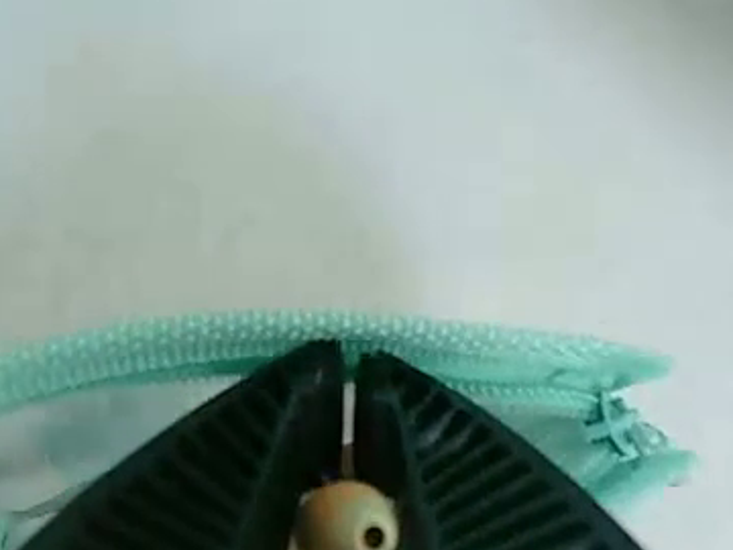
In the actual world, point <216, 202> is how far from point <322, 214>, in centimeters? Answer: The distance is about 4.0cm.
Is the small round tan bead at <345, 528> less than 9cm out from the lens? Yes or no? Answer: no
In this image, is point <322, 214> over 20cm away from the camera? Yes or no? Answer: yes
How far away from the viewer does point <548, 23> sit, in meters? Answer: Roughly 0.386m from the viewpoint.
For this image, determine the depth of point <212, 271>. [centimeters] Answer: Roughly 33.6cm.
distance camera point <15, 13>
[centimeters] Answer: Maybe 36.2cm.
